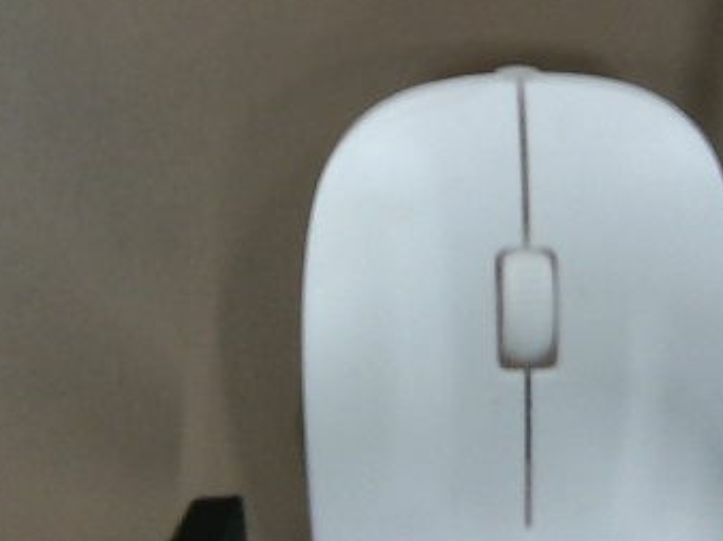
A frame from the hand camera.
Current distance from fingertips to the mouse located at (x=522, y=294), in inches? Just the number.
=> 2.1
